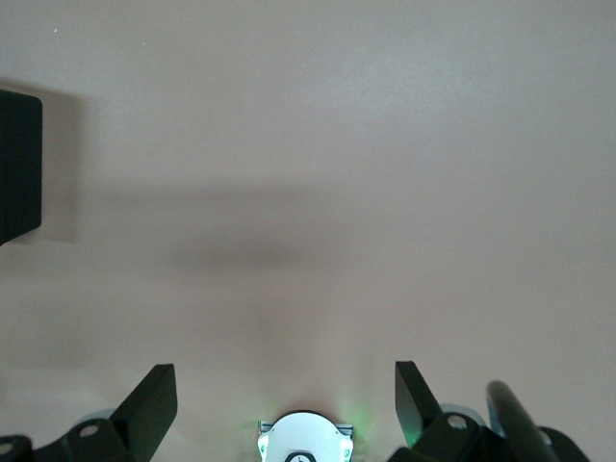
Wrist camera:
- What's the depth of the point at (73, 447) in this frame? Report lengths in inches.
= 3.8
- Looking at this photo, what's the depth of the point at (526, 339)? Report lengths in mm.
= 660
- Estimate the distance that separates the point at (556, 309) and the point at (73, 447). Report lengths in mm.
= 737
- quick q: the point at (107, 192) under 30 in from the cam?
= Yes.
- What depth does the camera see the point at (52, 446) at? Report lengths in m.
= 0.106
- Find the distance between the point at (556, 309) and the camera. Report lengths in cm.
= 64.1
